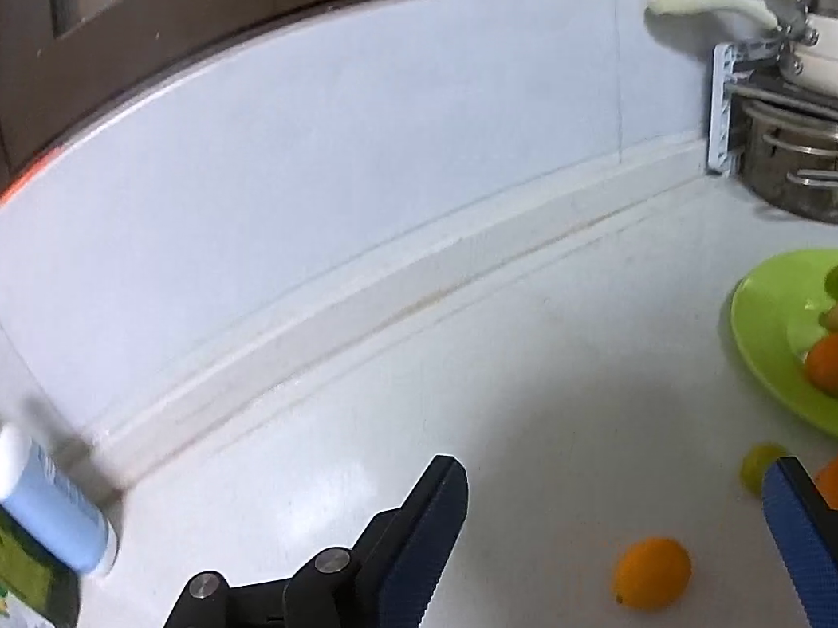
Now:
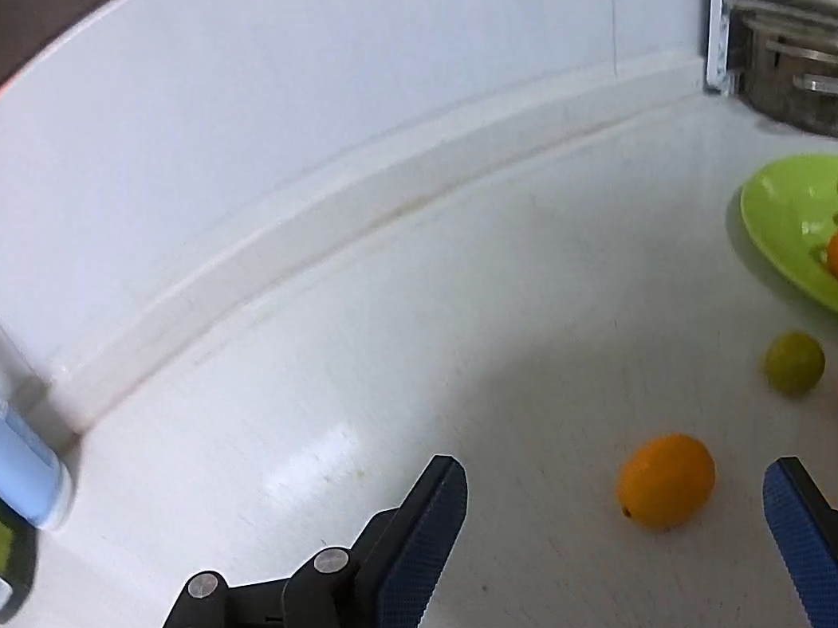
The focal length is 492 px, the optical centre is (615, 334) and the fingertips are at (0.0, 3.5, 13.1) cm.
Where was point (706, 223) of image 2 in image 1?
[701, 320]
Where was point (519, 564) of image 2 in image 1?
out of view
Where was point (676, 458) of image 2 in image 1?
[660, 557]
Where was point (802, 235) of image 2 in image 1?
[787, 337]
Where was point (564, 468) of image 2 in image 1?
[570, 556]
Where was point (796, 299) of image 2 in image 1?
[774, 409]
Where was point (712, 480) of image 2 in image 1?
[690, 577]
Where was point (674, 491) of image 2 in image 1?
[659, 583]
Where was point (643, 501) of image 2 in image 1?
[632, 591]
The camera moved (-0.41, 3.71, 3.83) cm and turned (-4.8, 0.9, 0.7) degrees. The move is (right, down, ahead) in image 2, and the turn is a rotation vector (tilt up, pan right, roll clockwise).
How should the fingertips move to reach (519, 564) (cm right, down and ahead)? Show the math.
Same point in image 1: out of view, so can't triangulate
Depth by eye ≈ 16.5 cm
Right of the camera ≈ -3.6 cm
Down from the camera ≈ 8.5 cm
From the fingertips = (right, down, depth) - fingertips = (-3.6, 8.5, 16.5) - (0.0, 3.5, 13.1) = (-3.6, 5.0, 3.4) cm
Between the fingers? no
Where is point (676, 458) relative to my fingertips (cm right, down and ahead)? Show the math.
Same point in image 1: (660, 557)
Lens distortion: too large to triangulate
Depth by eye ≈ 16.7 cm
Right of the camera = (x - centre x) × depth / focal length = (676 - 615) × 16.7 / 492 = 2.1 cm
Down from the camera = (y - centre y) × depth / focal length = (458 - 334) × 16.7 / 492 = 4.2 cm
From the fingertips = (right, down, depth) - fingertips = (2.1, 4.2, 16.7) - (0.0, 3.5, 13.1) = (2.1, 0.7, 3.6) cm
Between the fingers? no
